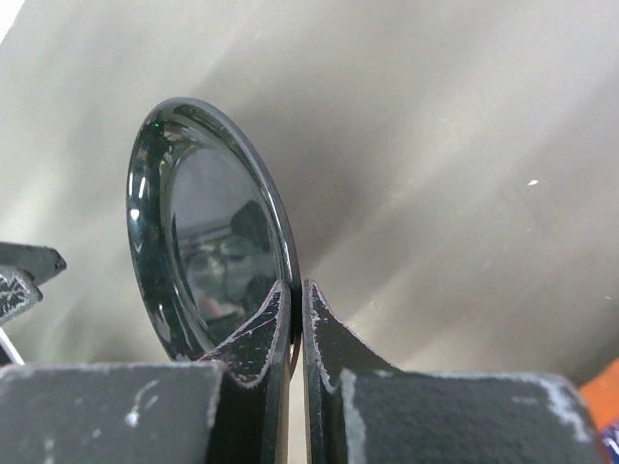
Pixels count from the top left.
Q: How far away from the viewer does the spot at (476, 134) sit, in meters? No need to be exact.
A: 0.21 meters
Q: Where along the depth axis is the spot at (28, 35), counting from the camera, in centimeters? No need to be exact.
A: 30 centimeters
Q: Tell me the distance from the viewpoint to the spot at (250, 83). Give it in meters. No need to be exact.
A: 0.24 meters
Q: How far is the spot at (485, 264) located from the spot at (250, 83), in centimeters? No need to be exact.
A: 17 centimeters
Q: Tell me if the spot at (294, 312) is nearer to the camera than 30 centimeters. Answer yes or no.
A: yes
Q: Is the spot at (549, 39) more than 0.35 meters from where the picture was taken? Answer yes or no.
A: no
